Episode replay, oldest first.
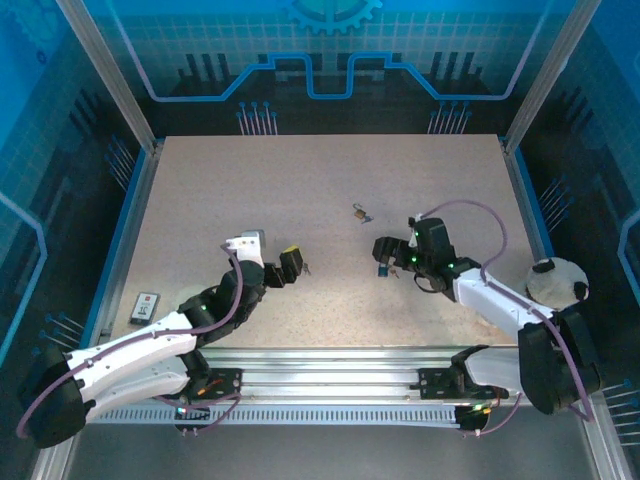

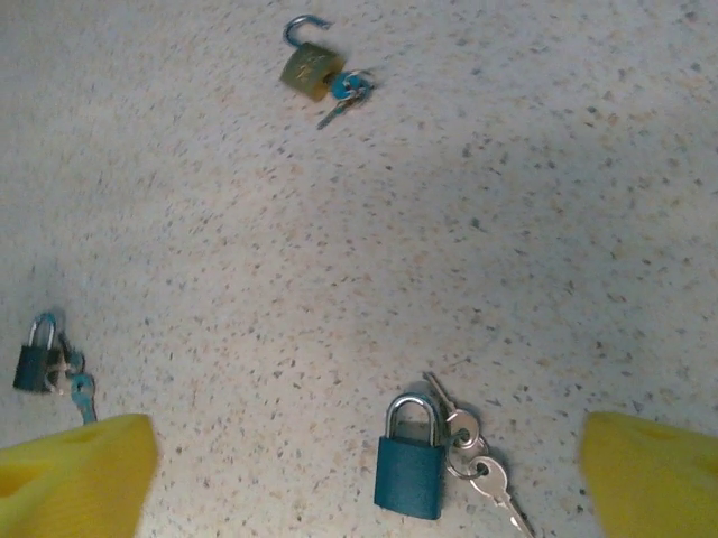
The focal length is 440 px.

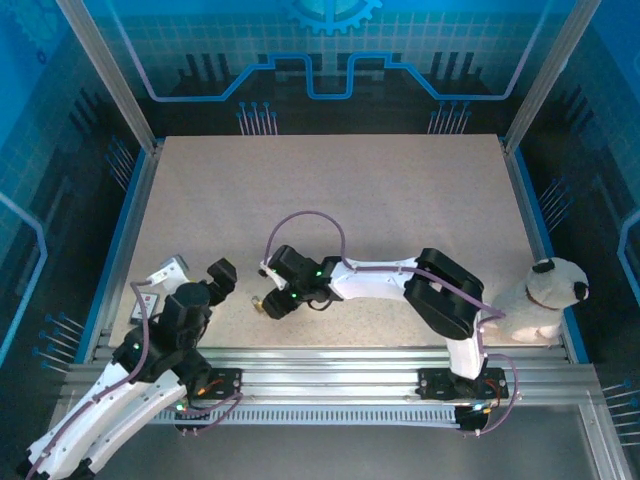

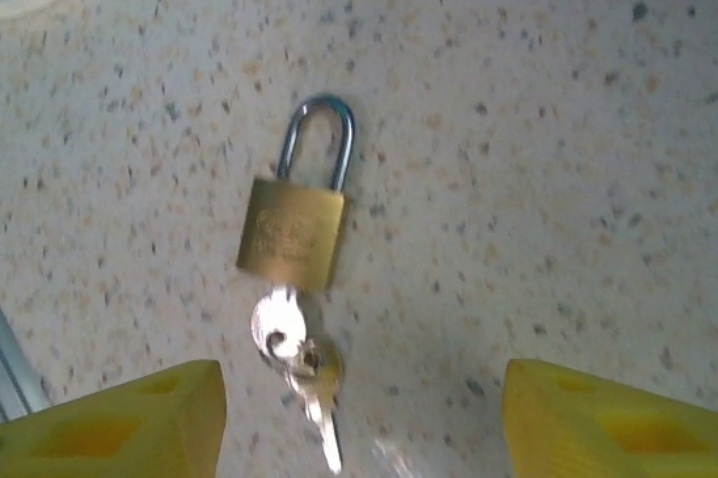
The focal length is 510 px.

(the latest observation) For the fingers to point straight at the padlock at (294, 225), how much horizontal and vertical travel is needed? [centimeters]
left by 1.6 cm, up by 1.1 cm

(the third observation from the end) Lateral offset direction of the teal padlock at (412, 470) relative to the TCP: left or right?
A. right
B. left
A

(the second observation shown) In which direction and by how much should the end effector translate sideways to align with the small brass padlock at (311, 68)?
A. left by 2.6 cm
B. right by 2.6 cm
A

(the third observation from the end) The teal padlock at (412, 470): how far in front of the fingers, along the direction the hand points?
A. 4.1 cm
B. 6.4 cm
A

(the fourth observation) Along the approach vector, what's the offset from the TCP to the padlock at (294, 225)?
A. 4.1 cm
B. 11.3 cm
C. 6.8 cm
A

